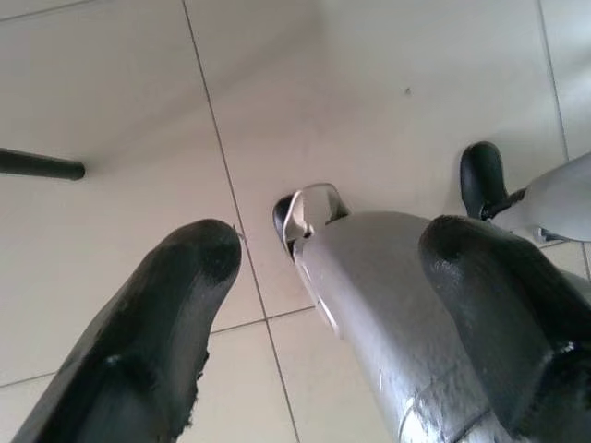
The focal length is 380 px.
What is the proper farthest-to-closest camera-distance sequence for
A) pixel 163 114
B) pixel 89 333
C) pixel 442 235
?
pixel 163 114 → pixel 442 235 → pixel 89 333

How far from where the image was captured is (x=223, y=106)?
618mm

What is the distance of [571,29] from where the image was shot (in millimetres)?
634

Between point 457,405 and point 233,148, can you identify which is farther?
point 233,148

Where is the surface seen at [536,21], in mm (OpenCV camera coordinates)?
(402, -340, 637)

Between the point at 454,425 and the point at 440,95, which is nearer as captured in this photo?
the point at 454,425

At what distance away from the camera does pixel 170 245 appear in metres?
0.086

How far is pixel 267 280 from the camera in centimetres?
63.7

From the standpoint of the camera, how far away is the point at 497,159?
61.3cm

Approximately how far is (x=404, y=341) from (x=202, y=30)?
0.631m

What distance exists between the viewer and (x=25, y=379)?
67.2 centimetres

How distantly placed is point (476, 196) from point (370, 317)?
545 millimetres

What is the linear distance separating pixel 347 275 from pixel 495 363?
11.6cm

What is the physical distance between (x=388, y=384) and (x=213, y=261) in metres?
0.073

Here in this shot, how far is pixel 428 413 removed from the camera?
0.102m

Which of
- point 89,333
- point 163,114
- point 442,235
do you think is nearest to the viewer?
point 89,333

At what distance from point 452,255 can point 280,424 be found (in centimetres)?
68.8

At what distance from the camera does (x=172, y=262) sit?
0.251ft

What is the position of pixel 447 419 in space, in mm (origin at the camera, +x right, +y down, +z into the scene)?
(39, 52, 98)

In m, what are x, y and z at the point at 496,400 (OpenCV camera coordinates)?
(0.037, 0.034, 0.070)

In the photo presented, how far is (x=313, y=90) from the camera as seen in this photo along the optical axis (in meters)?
0.621

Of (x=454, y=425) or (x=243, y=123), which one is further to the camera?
(x=243, y=123)
